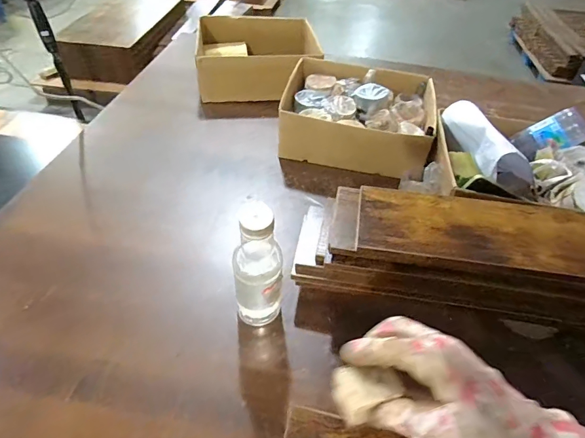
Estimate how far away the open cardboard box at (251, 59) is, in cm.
103.3
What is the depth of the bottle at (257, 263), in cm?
48.4
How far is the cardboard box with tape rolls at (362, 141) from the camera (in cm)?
85.9
